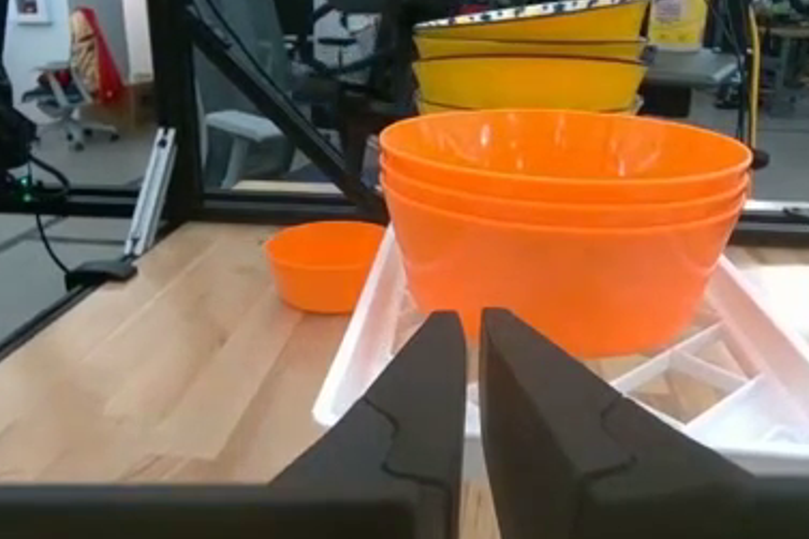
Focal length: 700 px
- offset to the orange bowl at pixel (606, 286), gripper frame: 4.3 cm to the right, 2.7 cm down, 7.3 cm forward
